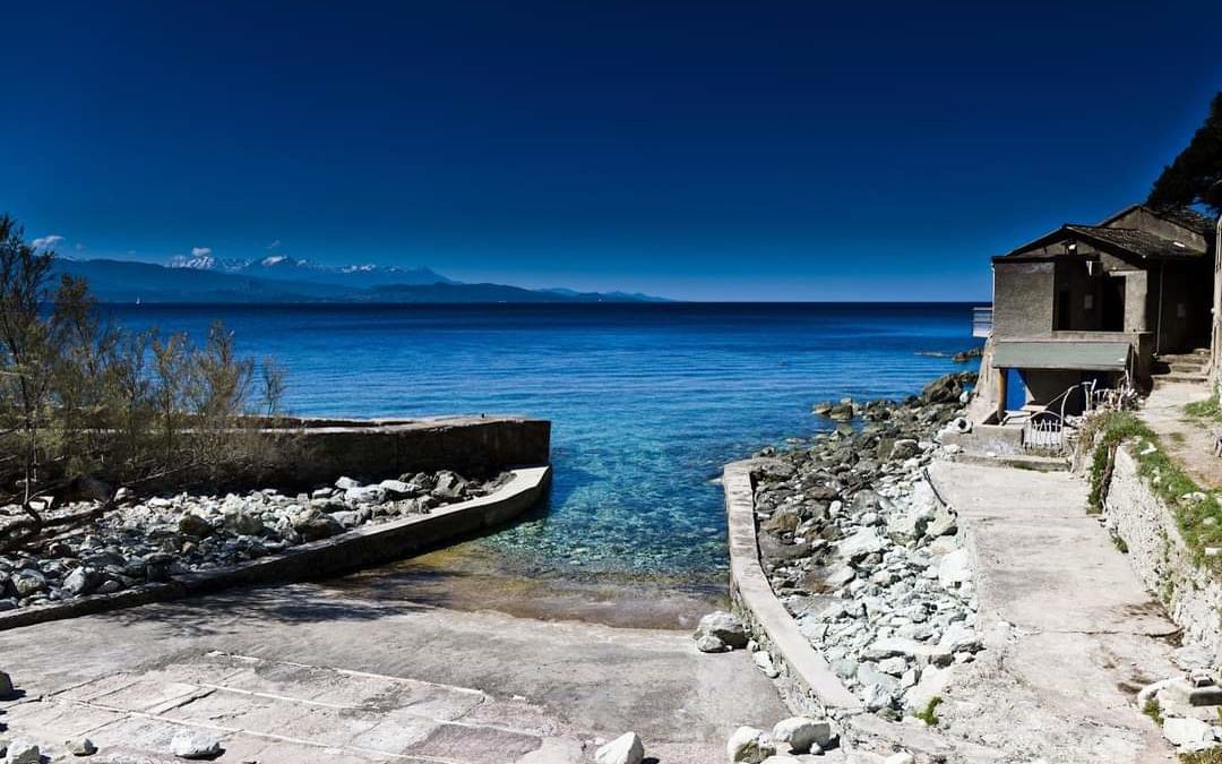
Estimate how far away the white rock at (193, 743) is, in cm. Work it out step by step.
Opposite edges: (169, 744), (223, 749)
Physical size ≈ 37.4 cm
Apparent size = √((223 - 169)² + (749 - 744)²) = 54 px
Focal length ≈ 860 px
Depth = focal length × physical size / apparent size = 860 × 37.4 / 54 = 595.6 cm
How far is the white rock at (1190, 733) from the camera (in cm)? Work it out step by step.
Opposite edges: (1162, 732), (1219, 733)
Physical size ≈ 37.4 cm
Apparent size = √((1219 - 1162)² + (733 - 732)²) = 57 px
Depth = focal length × physical size / apparent size = 860 × 37.4 / 57 = 564.3 cm
